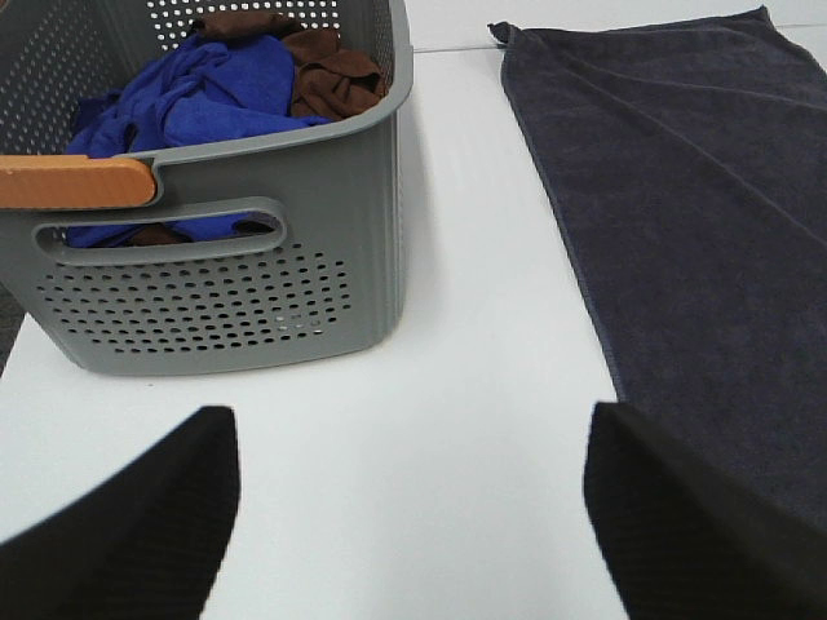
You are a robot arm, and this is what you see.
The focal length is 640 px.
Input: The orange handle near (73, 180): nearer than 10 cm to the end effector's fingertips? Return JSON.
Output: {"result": false}
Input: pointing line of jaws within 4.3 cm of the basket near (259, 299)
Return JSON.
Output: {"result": false}
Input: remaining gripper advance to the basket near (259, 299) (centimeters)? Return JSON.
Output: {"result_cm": 23.0}
